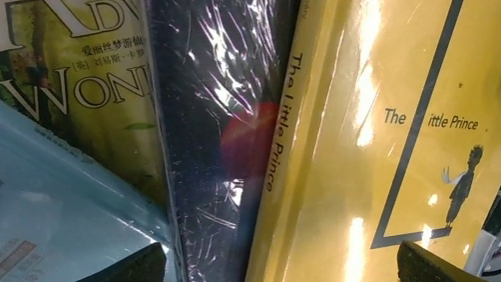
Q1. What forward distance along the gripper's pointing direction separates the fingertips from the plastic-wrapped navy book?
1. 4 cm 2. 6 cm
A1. 1. 4 cm

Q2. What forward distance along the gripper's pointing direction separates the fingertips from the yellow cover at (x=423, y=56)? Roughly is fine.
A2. 5 cm.

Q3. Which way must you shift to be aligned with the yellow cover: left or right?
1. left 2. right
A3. 2. right

